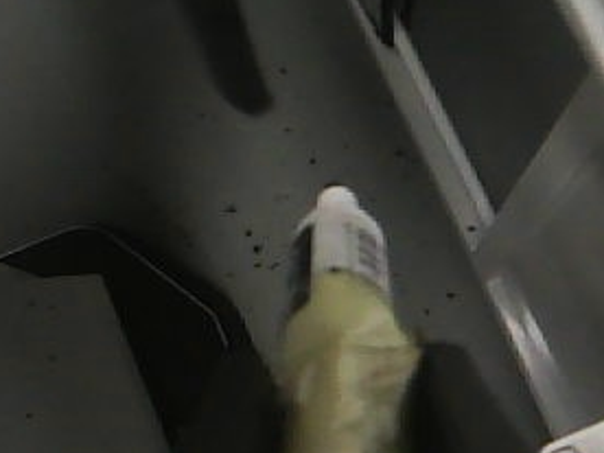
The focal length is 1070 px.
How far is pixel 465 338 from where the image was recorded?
110.0 cm

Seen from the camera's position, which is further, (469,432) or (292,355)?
(292,355)

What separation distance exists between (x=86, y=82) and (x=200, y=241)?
0.22m

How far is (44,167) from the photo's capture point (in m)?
1.16

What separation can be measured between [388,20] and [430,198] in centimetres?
50.0

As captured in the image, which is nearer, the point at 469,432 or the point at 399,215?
the point at 469,432

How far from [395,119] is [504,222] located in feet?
1.91

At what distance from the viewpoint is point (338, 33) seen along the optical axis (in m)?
1.17

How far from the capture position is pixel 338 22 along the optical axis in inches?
46.25

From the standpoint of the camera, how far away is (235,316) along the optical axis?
1.11 metres

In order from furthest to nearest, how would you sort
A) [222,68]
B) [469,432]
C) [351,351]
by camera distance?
[222,68], [351,351], [469,432]

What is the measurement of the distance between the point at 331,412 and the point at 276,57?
1080mm

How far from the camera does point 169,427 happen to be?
36.60 inches

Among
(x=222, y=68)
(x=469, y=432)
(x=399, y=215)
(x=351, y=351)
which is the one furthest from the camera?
(x=399, y=215)

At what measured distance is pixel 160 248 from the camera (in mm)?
1130

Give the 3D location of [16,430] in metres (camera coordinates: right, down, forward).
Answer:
(-0.172, 0.122, 0.673)

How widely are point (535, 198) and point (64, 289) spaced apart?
47.4cm

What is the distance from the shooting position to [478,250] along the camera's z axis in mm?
656

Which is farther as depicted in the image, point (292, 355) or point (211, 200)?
point (211, 200)

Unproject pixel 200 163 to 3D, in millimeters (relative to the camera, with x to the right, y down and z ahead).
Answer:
(-109, -68, 1149)

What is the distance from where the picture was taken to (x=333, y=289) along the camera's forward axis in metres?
0.14

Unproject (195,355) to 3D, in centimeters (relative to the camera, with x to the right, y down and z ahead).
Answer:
(-9.6, 11.6, 98.8)

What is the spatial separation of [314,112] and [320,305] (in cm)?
102.9
